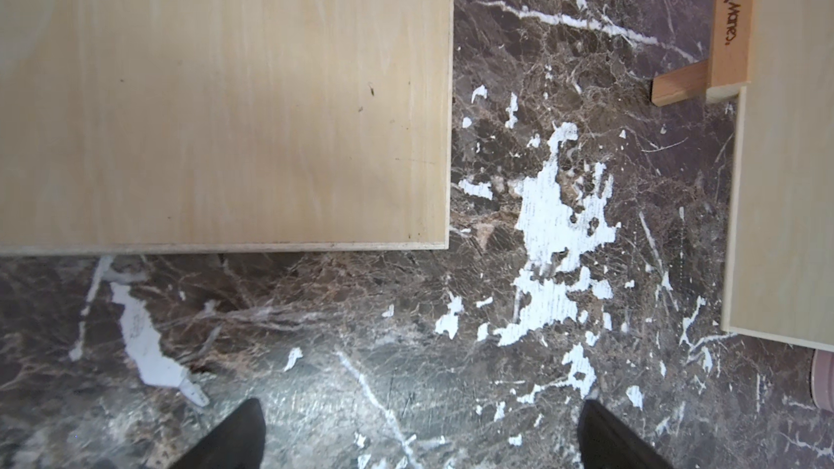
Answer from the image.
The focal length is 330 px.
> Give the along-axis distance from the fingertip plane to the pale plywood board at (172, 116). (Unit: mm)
About 62 millimetres.
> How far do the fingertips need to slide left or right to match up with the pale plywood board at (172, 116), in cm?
Close to 9.0 centimetres left.
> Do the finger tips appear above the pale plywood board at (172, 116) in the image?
No.
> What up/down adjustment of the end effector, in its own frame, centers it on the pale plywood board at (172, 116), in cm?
Shift 6.8 centimetres up.
